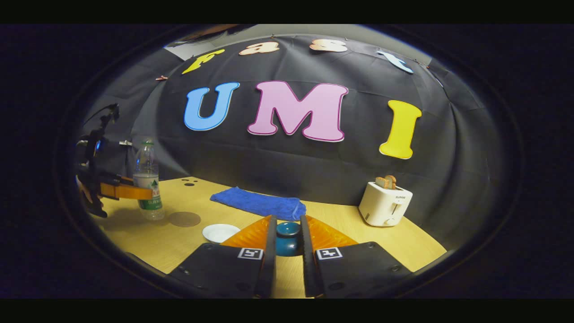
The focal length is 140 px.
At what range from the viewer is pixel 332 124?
1.437 ft

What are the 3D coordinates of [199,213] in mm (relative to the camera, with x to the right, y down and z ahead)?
(-273, 146, 334)

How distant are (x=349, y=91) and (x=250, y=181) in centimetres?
59.8

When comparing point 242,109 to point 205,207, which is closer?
point 205,207

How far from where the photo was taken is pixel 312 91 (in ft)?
1.344

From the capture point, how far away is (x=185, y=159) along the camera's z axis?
0.609 m

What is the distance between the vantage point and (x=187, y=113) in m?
0.515

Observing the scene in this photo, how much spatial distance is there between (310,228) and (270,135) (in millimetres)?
442

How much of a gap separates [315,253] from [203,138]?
69.2 centimetres

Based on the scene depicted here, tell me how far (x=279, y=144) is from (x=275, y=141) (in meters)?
0.021

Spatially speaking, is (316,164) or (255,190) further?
(255,190)

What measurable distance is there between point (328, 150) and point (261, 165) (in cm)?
26.8

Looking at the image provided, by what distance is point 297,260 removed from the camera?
0.690 feet

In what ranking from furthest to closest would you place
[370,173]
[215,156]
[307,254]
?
[215,156], [370,173], [307,254]

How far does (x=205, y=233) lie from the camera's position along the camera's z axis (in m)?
0.226

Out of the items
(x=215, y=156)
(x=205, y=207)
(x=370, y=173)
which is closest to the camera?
(x=205, y=207)

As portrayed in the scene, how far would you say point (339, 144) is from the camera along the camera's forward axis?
1.504 ft

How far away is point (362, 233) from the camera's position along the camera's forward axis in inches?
12.78

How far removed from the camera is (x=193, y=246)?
7.28 inches

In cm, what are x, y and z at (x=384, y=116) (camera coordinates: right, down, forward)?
(39.1, -25.2, 38.0)

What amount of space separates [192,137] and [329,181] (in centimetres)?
72.4

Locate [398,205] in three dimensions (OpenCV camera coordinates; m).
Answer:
(0.360, 0.123, 0.304)

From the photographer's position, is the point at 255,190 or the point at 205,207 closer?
the point at 205,207
